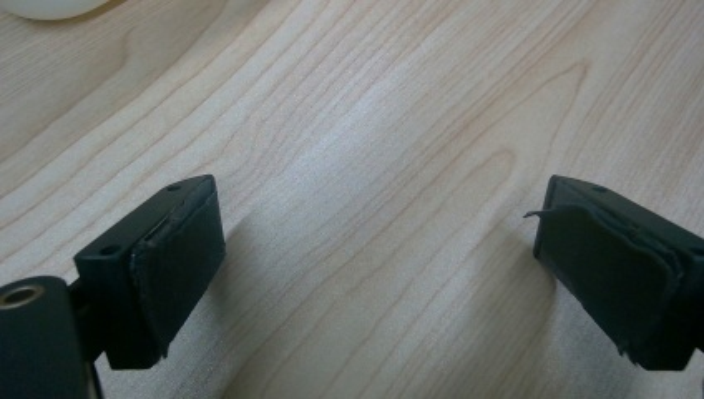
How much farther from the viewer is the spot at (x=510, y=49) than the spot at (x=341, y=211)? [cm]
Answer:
2.5 centimeters
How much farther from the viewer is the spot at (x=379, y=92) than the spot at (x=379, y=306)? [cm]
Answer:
2.8 centimeters
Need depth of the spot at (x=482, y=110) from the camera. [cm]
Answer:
11.8 centimeters
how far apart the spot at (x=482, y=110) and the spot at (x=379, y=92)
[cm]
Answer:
3.4 centimeters
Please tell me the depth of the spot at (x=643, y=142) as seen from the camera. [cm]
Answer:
11.3 centimeters
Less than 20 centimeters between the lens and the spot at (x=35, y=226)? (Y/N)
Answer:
Y
